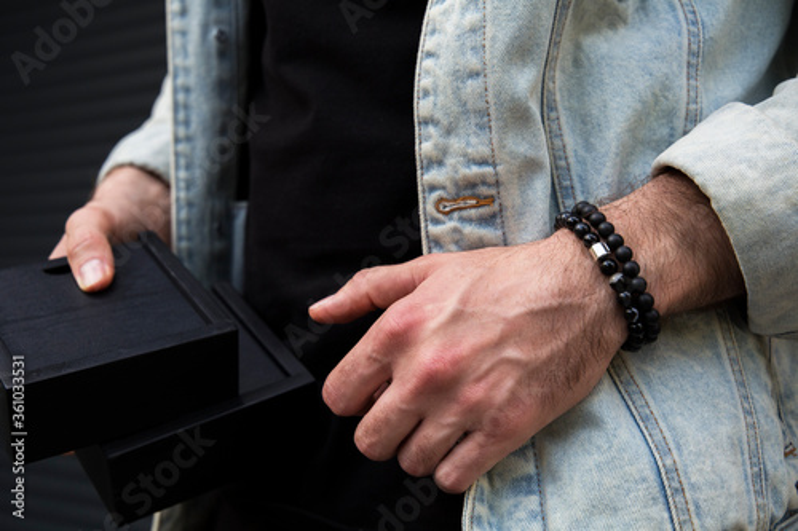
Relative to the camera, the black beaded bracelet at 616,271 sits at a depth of 40 cm.
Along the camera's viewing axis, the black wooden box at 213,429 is 47 cm out.
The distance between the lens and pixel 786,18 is 46 cm.
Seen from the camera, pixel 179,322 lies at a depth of 47 cm.
